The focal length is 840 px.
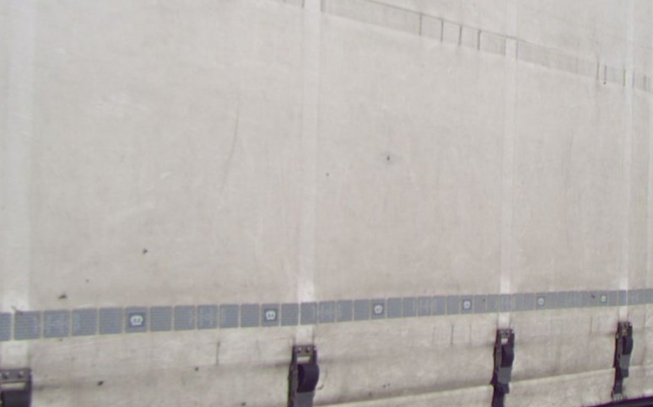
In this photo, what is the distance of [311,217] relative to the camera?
1.95m

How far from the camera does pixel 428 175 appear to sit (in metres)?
2.30

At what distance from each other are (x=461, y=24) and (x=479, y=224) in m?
0.55

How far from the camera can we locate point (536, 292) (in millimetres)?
2511

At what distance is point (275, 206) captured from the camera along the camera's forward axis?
186 cm

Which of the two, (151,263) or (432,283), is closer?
(151,263)

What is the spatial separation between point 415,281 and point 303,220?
1.32ft

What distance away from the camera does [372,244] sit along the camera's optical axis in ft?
6.75

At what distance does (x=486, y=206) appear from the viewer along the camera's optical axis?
2.40 meters

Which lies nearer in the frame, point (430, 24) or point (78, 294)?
point (78, 294)

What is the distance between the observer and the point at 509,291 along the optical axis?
2.58 metres

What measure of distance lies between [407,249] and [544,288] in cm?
62

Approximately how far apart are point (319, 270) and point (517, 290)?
0.75 meters

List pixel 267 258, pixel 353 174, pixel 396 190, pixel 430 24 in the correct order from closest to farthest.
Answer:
pixel 267 258 → pixel 353 174 → pixel 396 190 → pixel 430 24

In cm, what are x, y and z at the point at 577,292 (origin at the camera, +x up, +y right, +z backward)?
(-31, 91, -294)

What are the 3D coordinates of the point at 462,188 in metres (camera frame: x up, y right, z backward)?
(0.04, 0.39, -2.37)

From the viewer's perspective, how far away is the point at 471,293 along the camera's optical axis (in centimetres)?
241

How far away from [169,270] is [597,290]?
1493 millimetres

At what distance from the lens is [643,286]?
2773 millimetres

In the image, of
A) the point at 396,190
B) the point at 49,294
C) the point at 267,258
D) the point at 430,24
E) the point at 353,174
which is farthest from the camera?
the point at 430,24

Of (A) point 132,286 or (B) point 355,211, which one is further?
(B) point 355,211

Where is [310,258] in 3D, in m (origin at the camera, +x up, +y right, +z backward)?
(-0.12, -0.03, -1.93)

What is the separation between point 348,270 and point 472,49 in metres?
0.76
